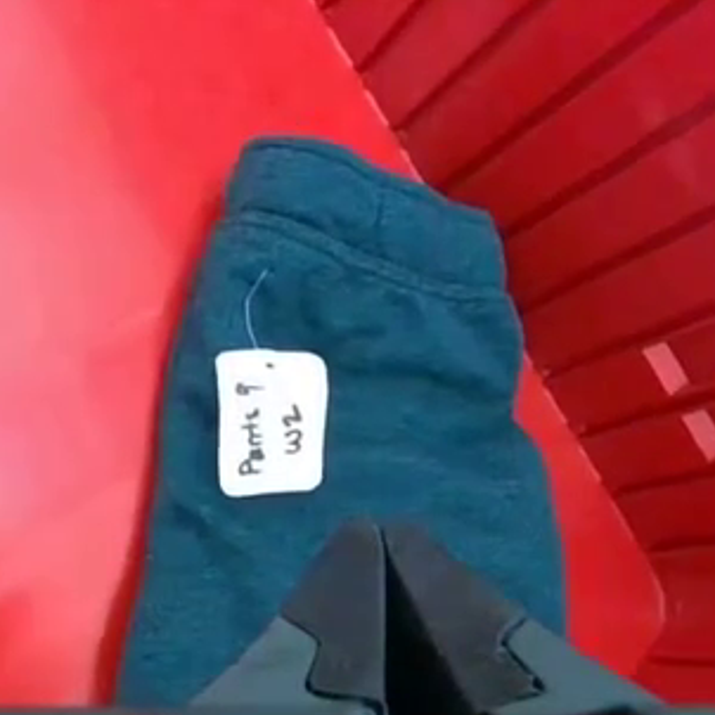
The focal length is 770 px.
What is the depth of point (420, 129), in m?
0.312
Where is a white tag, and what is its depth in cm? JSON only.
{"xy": [273, 382], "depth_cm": 25.4}
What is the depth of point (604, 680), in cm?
6.2
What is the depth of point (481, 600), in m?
0.077
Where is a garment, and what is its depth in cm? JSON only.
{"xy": [351, 275], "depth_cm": 27.4}
